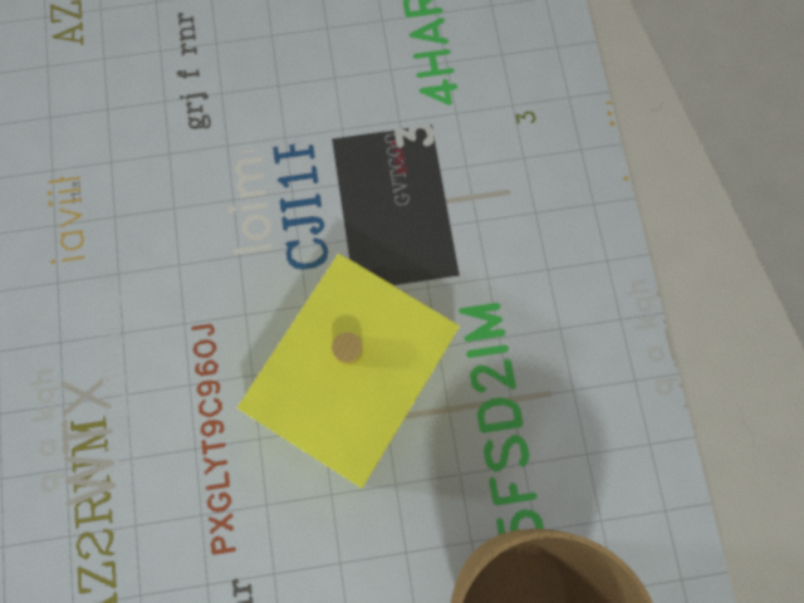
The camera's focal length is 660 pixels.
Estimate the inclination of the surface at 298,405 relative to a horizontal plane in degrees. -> 0
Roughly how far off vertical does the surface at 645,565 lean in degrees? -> 90
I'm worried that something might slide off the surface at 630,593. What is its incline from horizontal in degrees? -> 86
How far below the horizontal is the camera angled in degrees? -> 78
